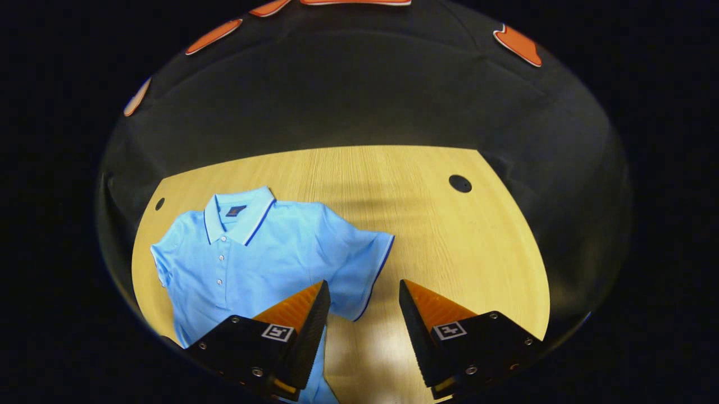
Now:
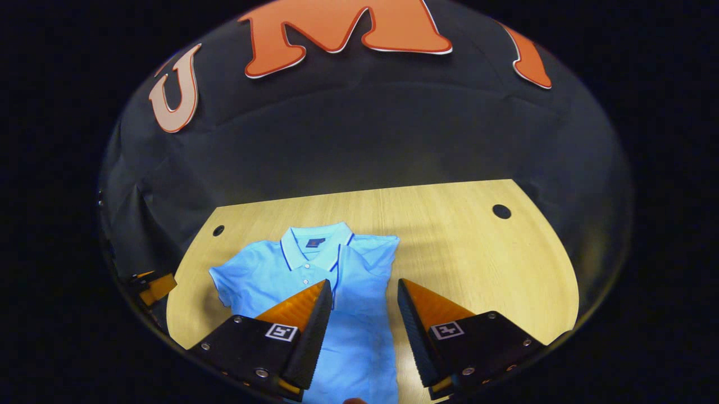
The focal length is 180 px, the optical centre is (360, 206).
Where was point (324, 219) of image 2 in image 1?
[250, 184]
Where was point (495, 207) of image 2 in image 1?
[453, 178]
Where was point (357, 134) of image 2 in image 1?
[287, 84]
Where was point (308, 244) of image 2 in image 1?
[228, 213]
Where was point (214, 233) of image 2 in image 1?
[156, 207]
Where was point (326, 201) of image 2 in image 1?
[257, 163]
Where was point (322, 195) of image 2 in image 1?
[254, 158]
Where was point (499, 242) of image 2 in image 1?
[455, 219]
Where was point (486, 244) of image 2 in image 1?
[437, 219]
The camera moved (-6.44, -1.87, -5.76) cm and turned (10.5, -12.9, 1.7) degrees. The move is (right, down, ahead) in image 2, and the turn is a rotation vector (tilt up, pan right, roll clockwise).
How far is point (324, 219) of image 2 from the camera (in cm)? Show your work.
Same point in image 1: (250, 184)
Lens distortion: too large to triangulate
Depth ≈ 42.5 cm
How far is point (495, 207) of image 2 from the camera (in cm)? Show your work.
Same point in image 1: (453, 178)
Lens distortion: too large to triangulate
Depth ≈ 34.4 cm
